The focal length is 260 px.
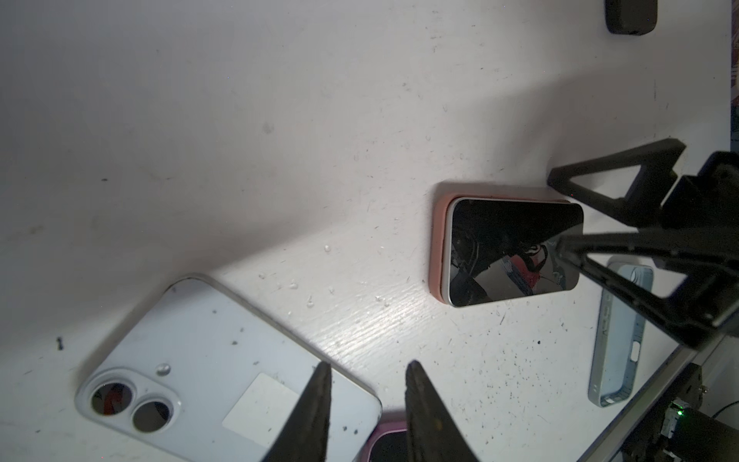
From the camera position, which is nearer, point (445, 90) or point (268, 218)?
point (268, 218)

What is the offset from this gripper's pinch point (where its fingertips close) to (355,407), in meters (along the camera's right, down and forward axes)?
(-0.007, 0.056, 0.069)

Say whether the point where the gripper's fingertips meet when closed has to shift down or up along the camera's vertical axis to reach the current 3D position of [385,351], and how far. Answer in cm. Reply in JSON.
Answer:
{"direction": "down", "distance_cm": 2.9}

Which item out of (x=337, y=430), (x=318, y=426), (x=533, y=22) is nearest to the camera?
(x=318, y=426)

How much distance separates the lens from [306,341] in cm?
15.5

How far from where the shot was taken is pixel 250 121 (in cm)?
13.3

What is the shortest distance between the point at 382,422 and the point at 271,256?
0.441ft

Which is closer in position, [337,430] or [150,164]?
[150,164]

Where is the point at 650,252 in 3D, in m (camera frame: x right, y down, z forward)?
(0.149, 0.014, 0.137)

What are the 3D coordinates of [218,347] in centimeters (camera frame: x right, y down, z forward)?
(-7.5, 5.7, 13.0)

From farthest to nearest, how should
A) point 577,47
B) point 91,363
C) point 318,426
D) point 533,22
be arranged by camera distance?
point 577,47 → point 533,22 → point 91,363 → point 318,426

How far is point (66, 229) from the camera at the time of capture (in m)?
0.110

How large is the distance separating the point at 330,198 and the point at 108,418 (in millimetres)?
136

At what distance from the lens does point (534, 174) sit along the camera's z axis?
0.723 ft

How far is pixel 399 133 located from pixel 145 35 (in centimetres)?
13.1

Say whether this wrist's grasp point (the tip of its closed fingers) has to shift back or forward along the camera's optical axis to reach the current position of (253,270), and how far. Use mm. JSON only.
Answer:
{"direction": "forward", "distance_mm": 46}

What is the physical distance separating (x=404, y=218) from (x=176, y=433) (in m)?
0.160

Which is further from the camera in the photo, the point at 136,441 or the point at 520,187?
the point at 520,187

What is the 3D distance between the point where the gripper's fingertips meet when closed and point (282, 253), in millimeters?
78

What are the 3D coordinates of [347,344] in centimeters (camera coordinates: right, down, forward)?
(-1.3, 7.1, 16.5)

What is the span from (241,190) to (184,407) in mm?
102

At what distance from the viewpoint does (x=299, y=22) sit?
0.138m

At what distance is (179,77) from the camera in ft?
0.395

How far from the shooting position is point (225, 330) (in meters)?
0.131

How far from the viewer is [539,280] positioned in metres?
0.209

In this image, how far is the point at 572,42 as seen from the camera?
22.6 cm

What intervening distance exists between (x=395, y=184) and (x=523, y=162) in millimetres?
121
